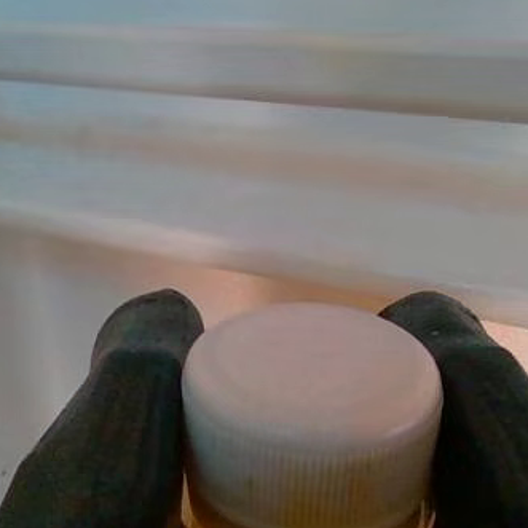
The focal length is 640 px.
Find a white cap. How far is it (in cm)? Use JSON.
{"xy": [313, 399], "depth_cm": 6.5}
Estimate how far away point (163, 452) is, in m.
0.06
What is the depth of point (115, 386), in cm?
6.8
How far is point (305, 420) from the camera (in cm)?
6.2
